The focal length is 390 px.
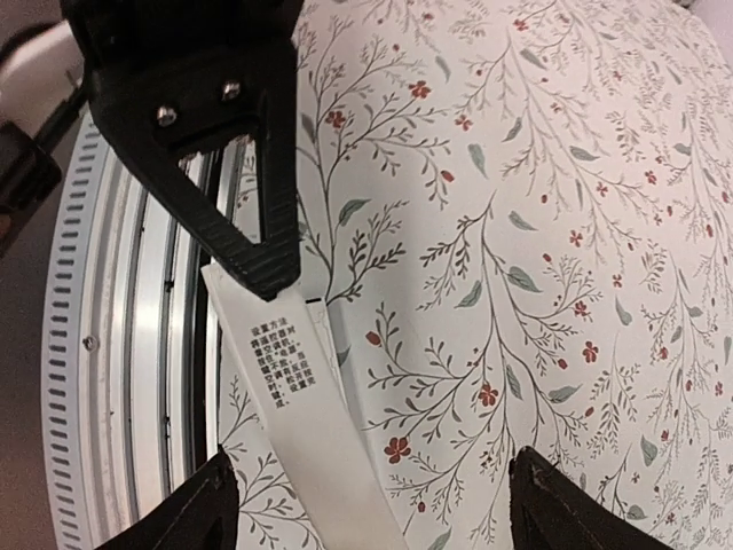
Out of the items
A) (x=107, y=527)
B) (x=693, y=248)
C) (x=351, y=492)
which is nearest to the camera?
(x=351, y=492)

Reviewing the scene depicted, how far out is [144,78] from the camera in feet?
0.29

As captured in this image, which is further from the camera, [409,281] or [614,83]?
[614,83]

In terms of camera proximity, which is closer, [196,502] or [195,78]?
[196,502]

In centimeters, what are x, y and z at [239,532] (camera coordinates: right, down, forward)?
(-8.9, 18.0, 22.0)

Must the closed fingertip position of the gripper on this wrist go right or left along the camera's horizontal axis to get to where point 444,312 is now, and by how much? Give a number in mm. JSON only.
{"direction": "right", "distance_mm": 51}

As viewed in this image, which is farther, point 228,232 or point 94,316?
point 94,316

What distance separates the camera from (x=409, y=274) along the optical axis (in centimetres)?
26.8

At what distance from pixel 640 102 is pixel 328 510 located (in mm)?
474

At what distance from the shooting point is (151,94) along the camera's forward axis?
3.62 inches

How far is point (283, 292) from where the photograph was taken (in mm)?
122

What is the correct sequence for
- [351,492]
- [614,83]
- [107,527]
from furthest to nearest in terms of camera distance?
[614,83] → [107,527] → [351,492]

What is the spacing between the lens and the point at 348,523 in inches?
4.66

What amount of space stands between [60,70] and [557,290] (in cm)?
32.2

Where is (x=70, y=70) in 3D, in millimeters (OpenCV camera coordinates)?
(-99, -67, 91)

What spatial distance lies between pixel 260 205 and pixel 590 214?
0.29 m

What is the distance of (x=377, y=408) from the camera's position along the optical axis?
9.78 inches

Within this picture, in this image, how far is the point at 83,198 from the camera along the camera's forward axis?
249 millimetres

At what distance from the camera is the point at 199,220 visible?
0.352 ft

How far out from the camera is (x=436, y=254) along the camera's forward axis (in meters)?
0.27

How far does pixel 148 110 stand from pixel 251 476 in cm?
22.9

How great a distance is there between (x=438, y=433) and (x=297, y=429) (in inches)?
6.32

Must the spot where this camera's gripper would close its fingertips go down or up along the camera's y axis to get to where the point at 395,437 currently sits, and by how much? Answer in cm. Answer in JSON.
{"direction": "down", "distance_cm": 5.8}

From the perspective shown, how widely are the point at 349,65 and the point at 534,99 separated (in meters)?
0.17

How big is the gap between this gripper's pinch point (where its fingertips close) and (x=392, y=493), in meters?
0.17

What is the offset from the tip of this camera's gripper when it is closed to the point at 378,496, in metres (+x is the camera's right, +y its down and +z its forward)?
(0.002, 0.027, 0.030)

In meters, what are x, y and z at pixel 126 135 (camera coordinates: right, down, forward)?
(-0.068, -0.038, 0.091)
